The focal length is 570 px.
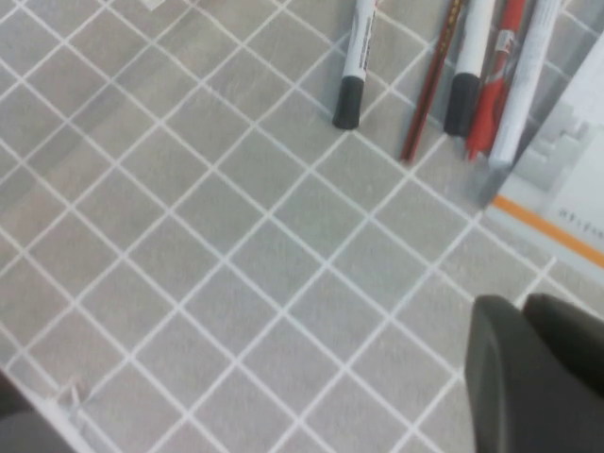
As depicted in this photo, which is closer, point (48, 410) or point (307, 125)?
point (48, 410)

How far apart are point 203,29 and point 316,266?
0.600ft

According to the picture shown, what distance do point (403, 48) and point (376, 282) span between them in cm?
15.9

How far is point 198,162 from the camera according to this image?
0.360 meters

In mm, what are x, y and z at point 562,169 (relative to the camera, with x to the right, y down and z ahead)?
(153, -36, 329)

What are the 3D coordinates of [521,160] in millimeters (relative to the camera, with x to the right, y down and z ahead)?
(131, -42, 332)

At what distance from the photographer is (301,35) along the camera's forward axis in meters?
0.384

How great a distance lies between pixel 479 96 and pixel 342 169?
0.097 meters

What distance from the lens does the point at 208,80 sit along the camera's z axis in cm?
37.7

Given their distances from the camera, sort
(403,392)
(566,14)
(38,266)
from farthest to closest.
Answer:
1. (566,14)
2. (38,266)
3. (403,392)

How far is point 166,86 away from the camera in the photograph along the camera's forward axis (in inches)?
14.86

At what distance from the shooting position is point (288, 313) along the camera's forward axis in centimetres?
32.8

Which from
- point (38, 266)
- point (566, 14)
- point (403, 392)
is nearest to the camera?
point (403, 392)

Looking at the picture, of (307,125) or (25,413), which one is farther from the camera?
(307,125)

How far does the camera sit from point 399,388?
313mm

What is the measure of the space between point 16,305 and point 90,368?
0.198 feet

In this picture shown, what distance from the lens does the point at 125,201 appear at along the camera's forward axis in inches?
13.95

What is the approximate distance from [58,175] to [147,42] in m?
0.108

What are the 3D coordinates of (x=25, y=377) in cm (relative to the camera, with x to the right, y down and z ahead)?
(-15.1, 8.2, 32.5)

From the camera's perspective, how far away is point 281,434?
0.309 meters

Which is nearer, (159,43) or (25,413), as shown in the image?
(25,413)

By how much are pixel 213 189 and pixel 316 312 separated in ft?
0.328

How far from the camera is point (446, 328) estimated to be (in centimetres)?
32.1
